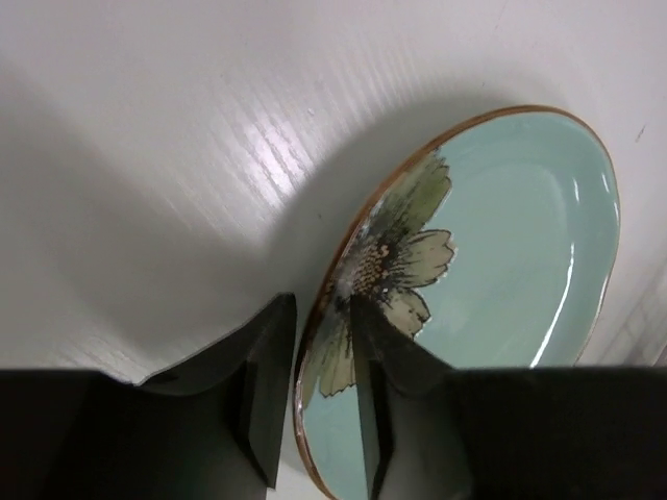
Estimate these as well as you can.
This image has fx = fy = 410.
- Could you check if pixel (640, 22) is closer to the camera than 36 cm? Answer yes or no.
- yes
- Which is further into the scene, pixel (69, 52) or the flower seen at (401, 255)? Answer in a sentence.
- I'd go with the flower seen at (401, 255).
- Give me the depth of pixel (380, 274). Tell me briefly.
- Maybe 15.7 cm.
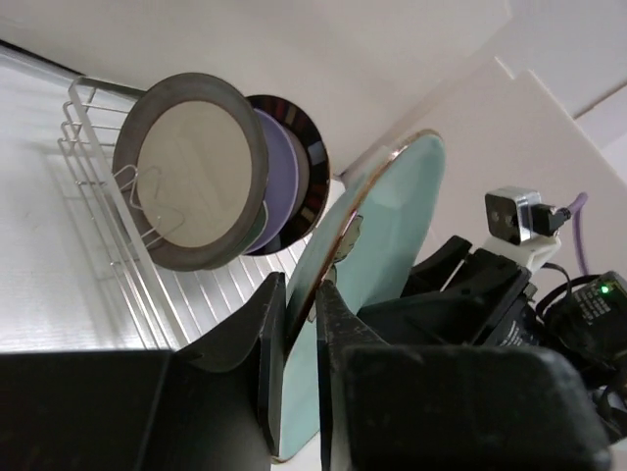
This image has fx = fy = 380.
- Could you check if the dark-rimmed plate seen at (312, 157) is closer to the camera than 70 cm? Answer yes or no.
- yes
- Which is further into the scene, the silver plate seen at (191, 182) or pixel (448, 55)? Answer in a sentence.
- I'd go with pixel (448, 55).
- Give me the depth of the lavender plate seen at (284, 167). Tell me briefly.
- Maybe 47.8 cm.
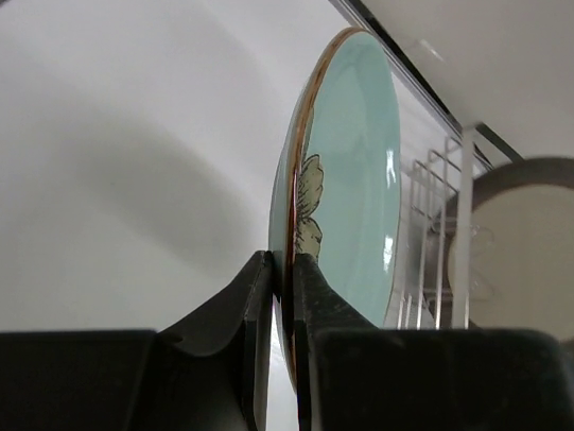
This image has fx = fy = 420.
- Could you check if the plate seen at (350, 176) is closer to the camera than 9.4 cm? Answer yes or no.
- no
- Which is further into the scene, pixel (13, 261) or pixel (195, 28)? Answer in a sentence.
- I'd go with pixel (195, 28).
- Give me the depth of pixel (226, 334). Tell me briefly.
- Maybe 7.7 cm.
